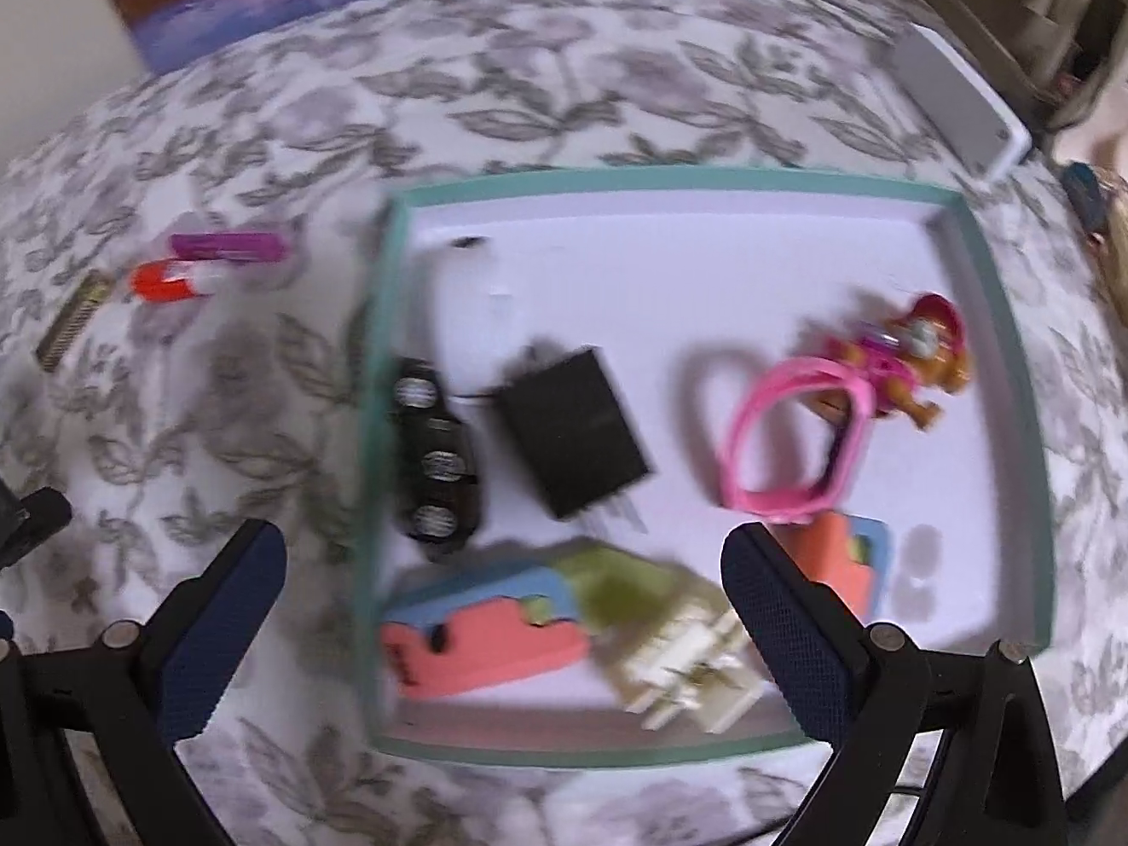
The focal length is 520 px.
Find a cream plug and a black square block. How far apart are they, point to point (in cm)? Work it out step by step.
Cream plug: at (677, 672), depth ≈ 12.9 cm
Black square block: at (574, 431), depth ≈ 17.5 cm
Gap in the image plane ≈ 7.3 cm
Depth gap = 17.5 - 12.9 = 4.6 cm
Straight-line distance = √(gap in the image plane² + depth gap²) = √(7.3² + 4.6²) = 8.6 cm
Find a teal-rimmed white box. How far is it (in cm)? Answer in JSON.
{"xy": [677, 178], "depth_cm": 21.2}
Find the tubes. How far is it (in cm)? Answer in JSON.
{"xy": [229, 246], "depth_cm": 25.5}
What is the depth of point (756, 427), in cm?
19.1
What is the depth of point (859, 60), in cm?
25.9
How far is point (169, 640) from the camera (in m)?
0.062
